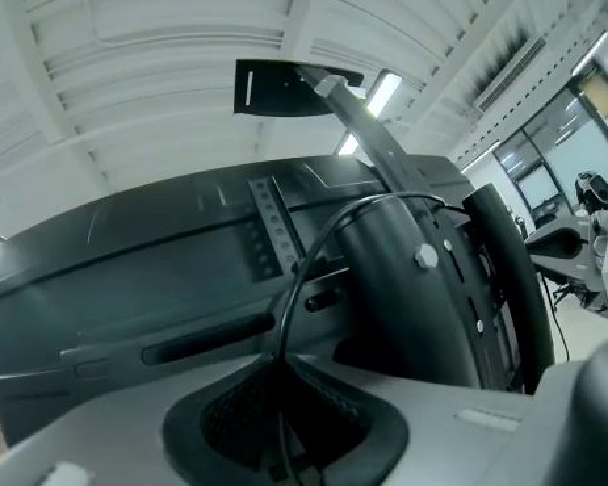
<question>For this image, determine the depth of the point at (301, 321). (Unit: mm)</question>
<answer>About 124 mm.</answer>
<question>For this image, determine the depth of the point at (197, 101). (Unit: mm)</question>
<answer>About 1106 mm.</answer>
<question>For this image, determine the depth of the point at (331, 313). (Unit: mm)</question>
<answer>About 131 mm.</answer>
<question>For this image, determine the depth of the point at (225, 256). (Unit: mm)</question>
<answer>About 203 mm.</answer>
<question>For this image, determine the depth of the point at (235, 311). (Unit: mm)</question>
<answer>About 115 mm.</answer>
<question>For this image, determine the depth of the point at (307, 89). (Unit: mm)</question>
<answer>About 335 mm.</answer>
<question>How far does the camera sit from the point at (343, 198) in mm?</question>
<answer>About 296 mm.</answer>
